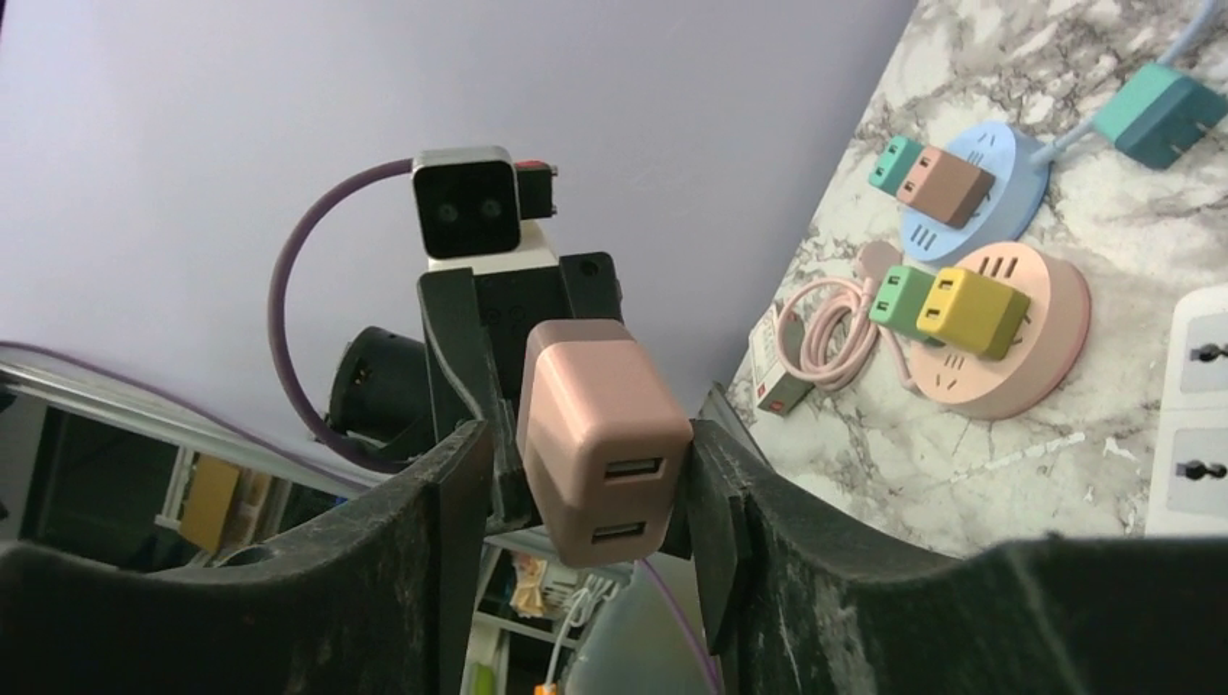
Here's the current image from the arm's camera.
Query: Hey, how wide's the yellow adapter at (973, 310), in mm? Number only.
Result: 51
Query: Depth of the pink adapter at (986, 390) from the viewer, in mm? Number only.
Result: 358
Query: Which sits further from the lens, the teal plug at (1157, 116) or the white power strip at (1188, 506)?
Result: teal plug
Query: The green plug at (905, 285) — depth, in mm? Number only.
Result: 392
